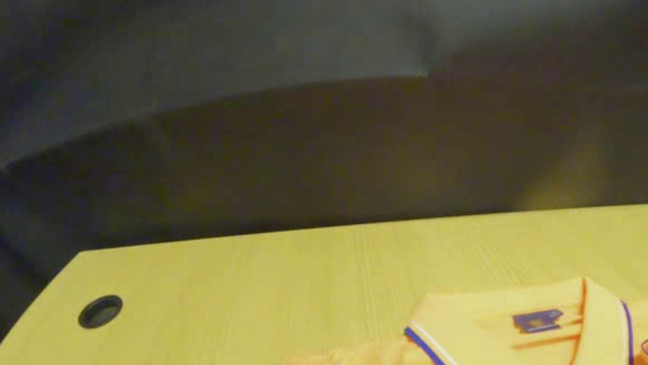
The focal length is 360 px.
How far do you reckon the spot at <275, 133> is from the spot at <404, 60>?
a. 28.2 centimetres
b. 93.7 centimetres
c. 15.5 centimetres
d. 51.4 centimetres
c

How far do you reckon the spot at <500, 191> is from the spot at <346, 125>?
a. 40.0 centimetres
b. 178.5 centimetres
c. 18.9 centimetres
d. 84.5 centimetres
c

How far do you reckon the spot at <386, 124> is from the spot at <154, 137>?
a. 13.6 centimetres
b. 50.2 centimetres
c. 26.1 centimetres
d. 7.1 centimetres
c

Tell me the distance between the camera and the spot at <144, 222>.
a. 21.8 centimetres
b. 42.1 centimetres
b

Need depth of the spot at <275, 133> from the camera.
a. 19.7 centimetres
b. 37.0 centimetres
b

the depth at the spot at <386, 124>?
a. 7.5 centimetres
b. 3.4 centimetres
c. 16.3 centimetres
d. 35.5 centimetres
d

Camera distance of the spot at <346, 125>?
a. 36.0 centimetres
b. 11.7 centimetres
c. 20.5 centimetres
d. 63.3 centimetres
a

I'd like the distance from the camera to the spot at <154, 137>.
a. 163.0 centimetres
b. 18.5 centimetres
c. 38.3 centimetres
d. 79.0 centimetres
c

